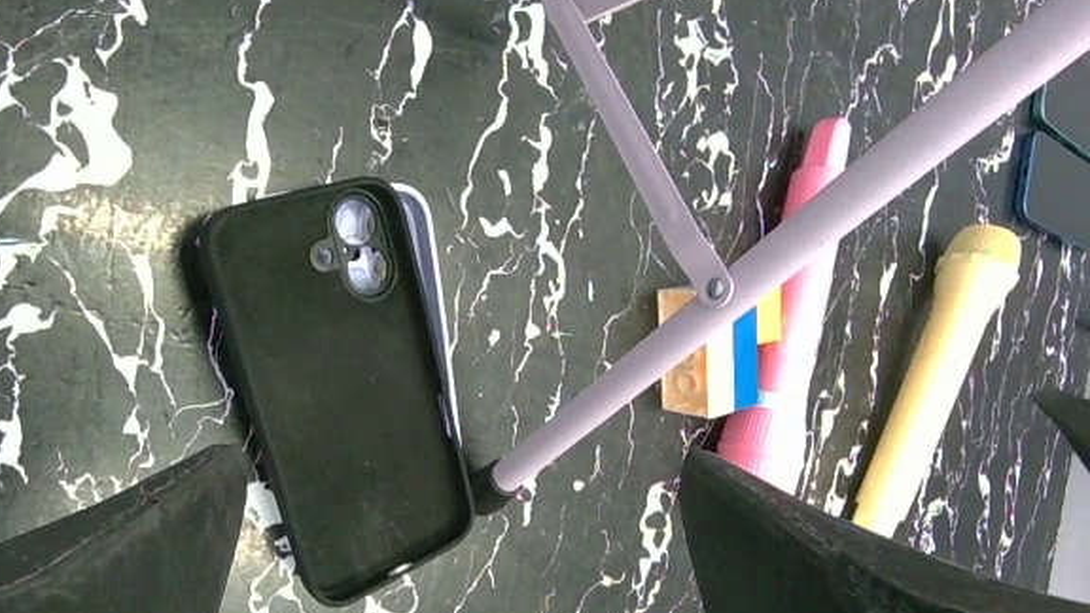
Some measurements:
Along the viewing direction, how far away is the pink marker?
Options: 386 millimetres | 1110 millimetres | 780 millimetres | 549 millimetres

386 millimetres

In the real world, how wide is the phone located at (335, 354)?
Options: 80 millimetres | 177 millimetres | 389 millimetres

80 millimetres

Based on this photo, what's the distance between the pink marker located at (763, 436) and the phone located at (335, 354)?
Options: 139 millimetres | 235 millimetres | 397 millimetres | 82 millimetres

235 millimetres

Next: overall length of the phone located at (335, 354).
Options: 92 millimetres | 152 millimetres

152 millimetres

